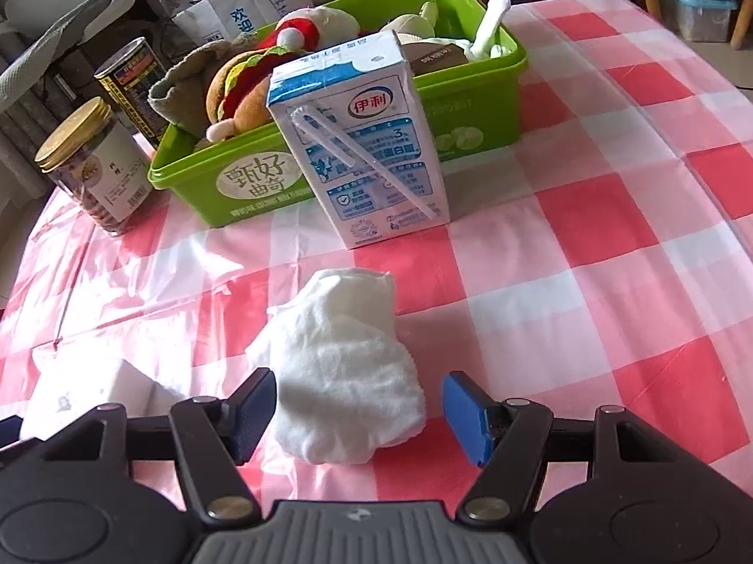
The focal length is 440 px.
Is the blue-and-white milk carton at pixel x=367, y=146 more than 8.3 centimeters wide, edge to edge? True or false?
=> false
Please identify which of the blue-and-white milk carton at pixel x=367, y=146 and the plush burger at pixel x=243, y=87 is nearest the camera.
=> blue-and-white milk carton
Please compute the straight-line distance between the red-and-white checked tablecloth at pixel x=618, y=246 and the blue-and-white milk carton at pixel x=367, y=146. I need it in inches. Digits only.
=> 5.5
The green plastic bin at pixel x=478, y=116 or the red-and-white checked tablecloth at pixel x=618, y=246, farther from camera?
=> green plastic bin
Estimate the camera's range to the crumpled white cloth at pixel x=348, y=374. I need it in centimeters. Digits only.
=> 14.9
